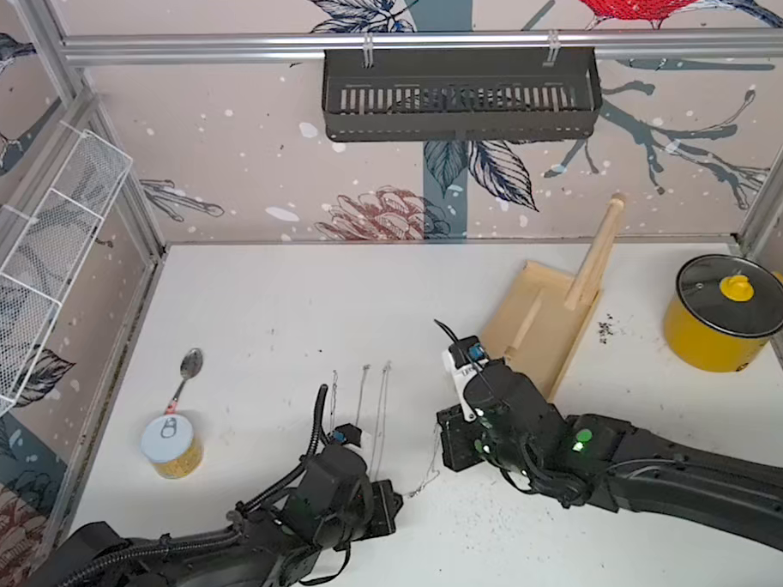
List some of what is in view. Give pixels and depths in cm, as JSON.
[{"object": "yellow pot with black lid", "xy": [725, 309], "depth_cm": 97.1}, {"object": "metal spoon", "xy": [191, 362], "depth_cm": 104.0}, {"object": "yellow can with white lid", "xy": [168, 442], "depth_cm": 90.7}, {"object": "black hanging wire basket", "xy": [402, 93], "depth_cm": 95.2}]
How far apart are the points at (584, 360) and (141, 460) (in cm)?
71.1
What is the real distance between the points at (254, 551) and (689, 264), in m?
0.800
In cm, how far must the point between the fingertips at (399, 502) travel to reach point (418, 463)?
7.0
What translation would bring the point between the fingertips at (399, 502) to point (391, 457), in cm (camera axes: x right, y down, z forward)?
-1.4, -4.6, 6.8
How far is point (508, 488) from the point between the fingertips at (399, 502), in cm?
16.0
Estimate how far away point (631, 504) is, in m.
0.559
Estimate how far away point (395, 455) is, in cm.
95.5
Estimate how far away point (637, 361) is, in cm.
105.9
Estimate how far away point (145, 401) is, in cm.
101.8
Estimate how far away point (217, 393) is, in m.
1.039
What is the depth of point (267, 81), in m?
1.017
